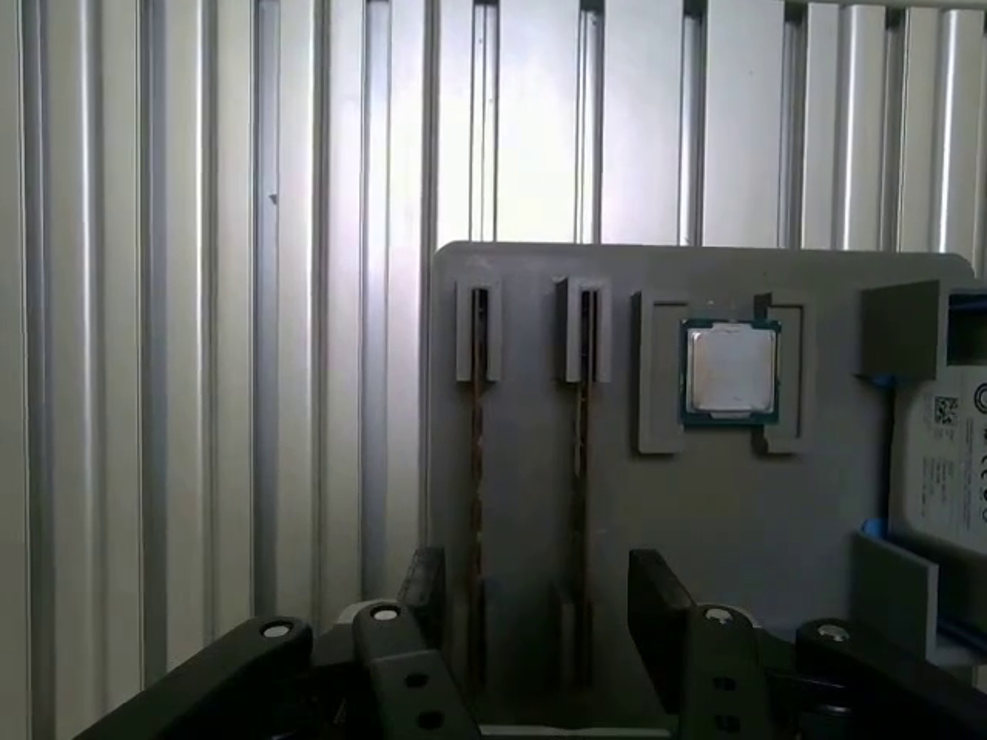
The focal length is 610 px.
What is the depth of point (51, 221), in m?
0.213
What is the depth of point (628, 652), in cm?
22.6
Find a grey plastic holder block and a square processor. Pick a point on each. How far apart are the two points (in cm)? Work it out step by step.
Grey plastic holder block: pixel (793, 309), depth ≈ 21.5 cm
Square processor: pixel (731, 355), depth ≈ 21.2 cm
Offset across the image ≈ 2.9 cm
Depth offset = 21.5 - 21.2 = 0.3 cm
Distance = sqrt(offset across the image^2 + depth offset^2) = sqrt(2.9^2 + 0.3^2) = 2.9 cm
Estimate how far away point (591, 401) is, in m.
0.220
